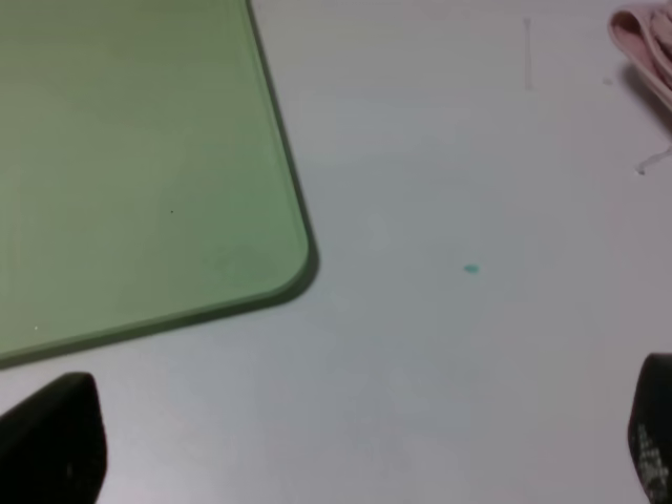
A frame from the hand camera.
From the tips of the fingers, how far forward along the approach axis is the light green tray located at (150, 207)? Answer in a sentence.
To be level with the light green tray, the gripper must still advance 0.320 metres.
Tell me whether the light green tray sits left of the fingers.
Yes.
